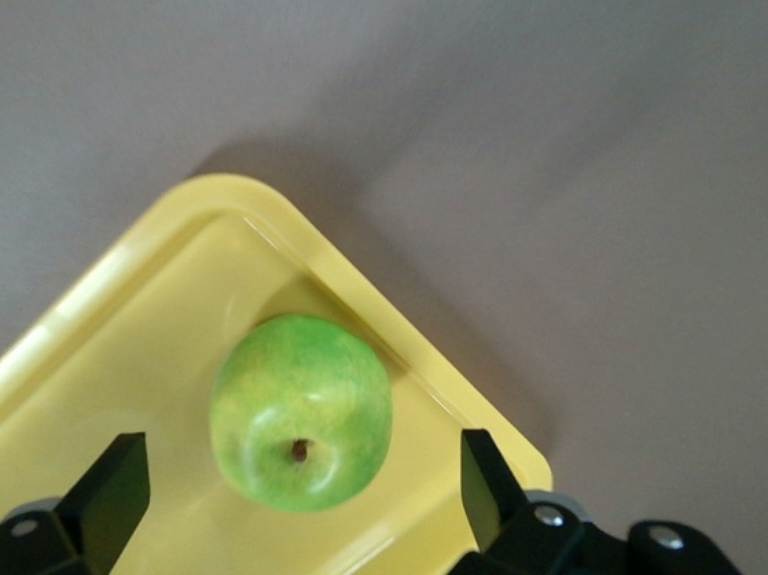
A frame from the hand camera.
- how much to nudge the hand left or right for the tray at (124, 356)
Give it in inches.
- left: 3.8 in
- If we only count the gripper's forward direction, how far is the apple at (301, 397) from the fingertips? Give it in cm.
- approx. 4.1 cm
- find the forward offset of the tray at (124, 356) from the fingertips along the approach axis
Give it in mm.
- approx. 101 mm
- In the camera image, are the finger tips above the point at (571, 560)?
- yes
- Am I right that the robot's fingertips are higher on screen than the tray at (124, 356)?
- no
